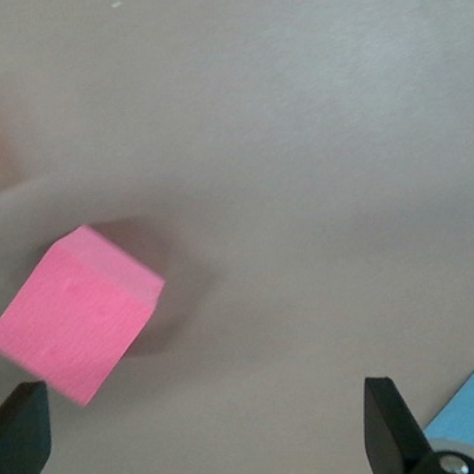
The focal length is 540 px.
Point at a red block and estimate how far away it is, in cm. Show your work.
Location: (75, 313)
Edge pixels: (35, 374), (122, 250)
Size in pixels = √((122 - 35)² + (374 - 250)²) = 151 px
Real size ≈ 8.0 cm
Depth = focal length × real size / size in pixels = 540 × 8.0 / 151 = 28.6 cm
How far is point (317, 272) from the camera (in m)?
0.327
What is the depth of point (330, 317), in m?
0.330
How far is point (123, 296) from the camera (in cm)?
26.2
